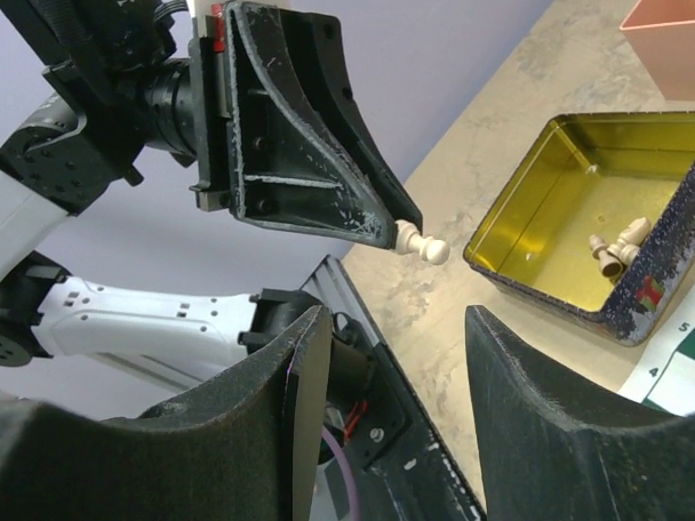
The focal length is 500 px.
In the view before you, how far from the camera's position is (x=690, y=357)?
297mm

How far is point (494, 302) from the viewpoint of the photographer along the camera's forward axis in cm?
47.2

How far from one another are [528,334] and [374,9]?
0.494 meters

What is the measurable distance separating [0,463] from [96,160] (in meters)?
0.313

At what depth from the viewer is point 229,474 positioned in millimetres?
64

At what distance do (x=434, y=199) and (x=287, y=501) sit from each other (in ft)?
1.940

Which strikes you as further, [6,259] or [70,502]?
[6,259]

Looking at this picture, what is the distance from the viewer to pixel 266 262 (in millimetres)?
790

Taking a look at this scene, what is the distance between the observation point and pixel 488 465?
10.6 centimetres

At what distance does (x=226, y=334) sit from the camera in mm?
470

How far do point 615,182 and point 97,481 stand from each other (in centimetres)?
46.9

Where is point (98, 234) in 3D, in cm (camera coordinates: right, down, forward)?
(-33.4, -3.5, 71.0)

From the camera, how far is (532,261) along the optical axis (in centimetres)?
45.2

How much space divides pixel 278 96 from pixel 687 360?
0.295 m

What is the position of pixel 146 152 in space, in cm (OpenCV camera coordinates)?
(-26.0, -14.1, 68.1)

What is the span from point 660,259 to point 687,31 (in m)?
0.178

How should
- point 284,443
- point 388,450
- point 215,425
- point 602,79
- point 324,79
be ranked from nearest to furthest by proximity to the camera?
point 215,425, point 284,443, point 324,79, point 388,450, point 602,79

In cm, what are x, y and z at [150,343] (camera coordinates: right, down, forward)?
(-18.3, 7.8, 48.6)

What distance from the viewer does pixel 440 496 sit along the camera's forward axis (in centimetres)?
39.8

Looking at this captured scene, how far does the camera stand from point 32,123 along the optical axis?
311mm

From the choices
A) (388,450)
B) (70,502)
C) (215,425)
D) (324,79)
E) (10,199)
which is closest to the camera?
(70,502)

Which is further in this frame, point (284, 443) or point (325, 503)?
point (325, 503)

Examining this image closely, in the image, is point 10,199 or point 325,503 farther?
point 325,503
